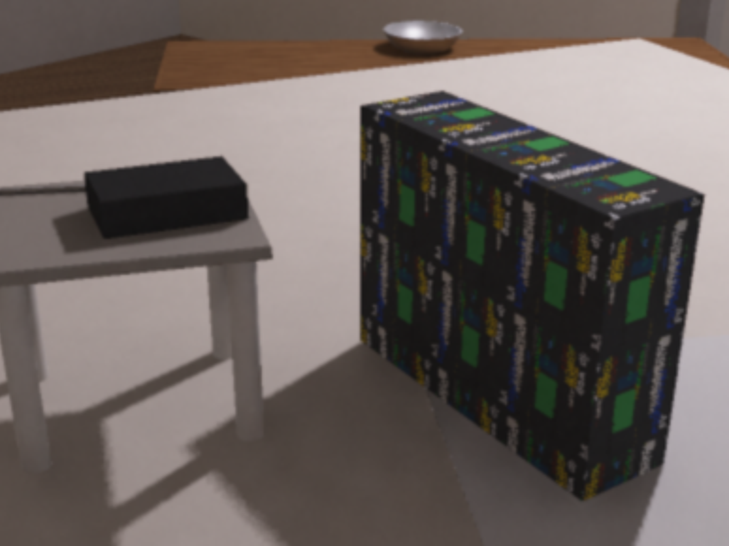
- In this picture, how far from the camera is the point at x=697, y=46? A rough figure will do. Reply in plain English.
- That's 1.66 meters.
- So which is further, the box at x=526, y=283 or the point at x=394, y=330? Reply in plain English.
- The point at x=394, y=330 is the farther one.
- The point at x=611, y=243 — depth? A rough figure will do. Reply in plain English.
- The camera is 0.50 meters from the point at x=611, y=243.
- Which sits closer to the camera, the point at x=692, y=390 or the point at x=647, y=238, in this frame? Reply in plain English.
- That would be the point at x=647, y=238.
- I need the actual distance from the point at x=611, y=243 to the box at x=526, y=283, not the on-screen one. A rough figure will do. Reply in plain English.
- It's about 0.07 meters.
